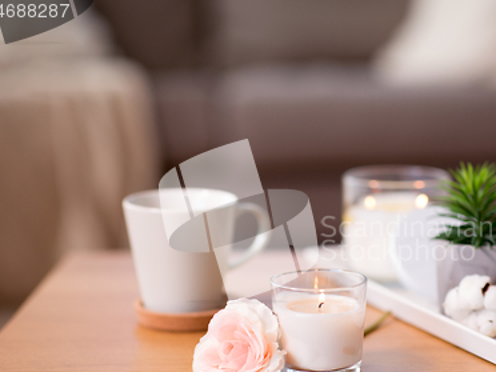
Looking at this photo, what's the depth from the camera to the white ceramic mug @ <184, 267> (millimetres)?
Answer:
800 mm or so.
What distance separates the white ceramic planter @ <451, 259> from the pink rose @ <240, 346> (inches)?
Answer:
~7.1 in
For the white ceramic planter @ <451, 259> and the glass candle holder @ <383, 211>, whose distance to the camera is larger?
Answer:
The glass candle holder lies farther out.
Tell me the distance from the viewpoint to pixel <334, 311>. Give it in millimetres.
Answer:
I'd say 706 mm.
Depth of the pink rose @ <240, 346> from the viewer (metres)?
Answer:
0.704 m from the camera.
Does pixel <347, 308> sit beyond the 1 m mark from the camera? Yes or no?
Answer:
No
